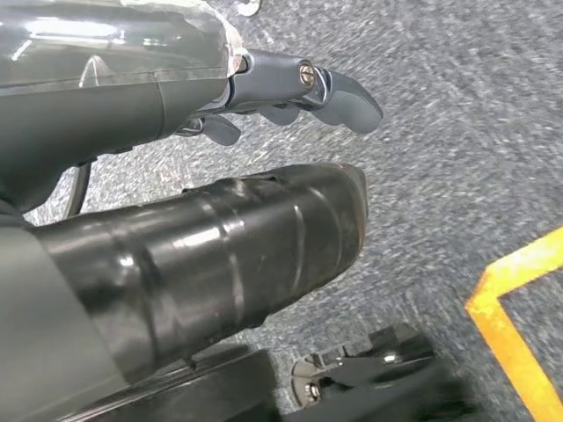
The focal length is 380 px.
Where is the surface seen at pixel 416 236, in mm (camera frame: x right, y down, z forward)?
(180, 33, 503)

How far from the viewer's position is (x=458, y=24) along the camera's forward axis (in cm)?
49.6

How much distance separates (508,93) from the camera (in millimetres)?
464

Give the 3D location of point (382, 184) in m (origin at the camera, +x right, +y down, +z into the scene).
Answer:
(0.141, -0.038, 0.531)

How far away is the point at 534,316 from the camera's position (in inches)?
17.10

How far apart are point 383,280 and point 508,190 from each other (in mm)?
194

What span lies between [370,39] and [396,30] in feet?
0.12

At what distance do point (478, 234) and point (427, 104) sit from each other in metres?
0.18

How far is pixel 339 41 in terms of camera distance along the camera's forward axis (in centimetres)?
57.6

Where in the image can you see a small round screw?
(306, 74)

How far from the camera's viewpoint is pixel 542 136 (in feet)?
1.46

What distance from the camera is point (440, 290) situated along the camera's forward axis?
1.591ft

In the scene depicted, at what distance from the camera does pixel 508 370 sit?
17.43 inches

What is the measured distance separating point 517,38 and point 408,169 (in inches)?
7.97

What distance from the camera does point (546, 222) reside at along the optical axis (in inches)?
17.15
